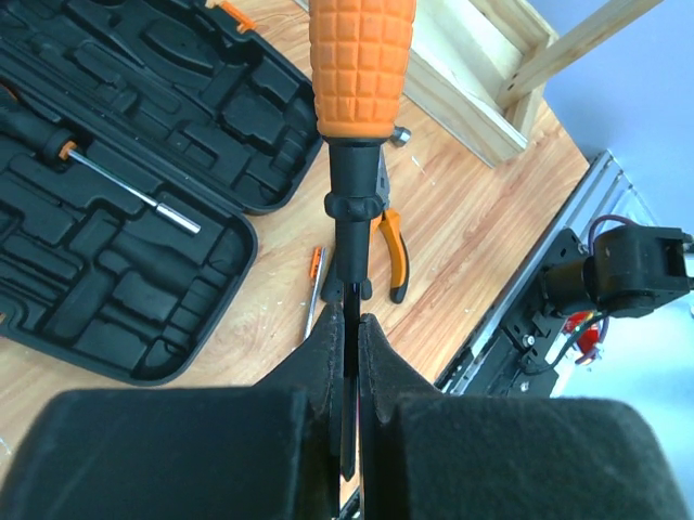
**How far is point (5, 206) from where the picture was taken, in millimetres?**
266

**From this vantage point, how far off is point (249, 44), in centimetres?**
37.1

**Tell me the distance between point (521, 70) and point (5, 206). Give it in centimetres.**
56.5

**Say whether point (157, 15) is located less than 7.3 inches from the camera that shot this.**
no

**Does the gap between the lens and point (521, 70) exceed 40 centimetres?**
yes

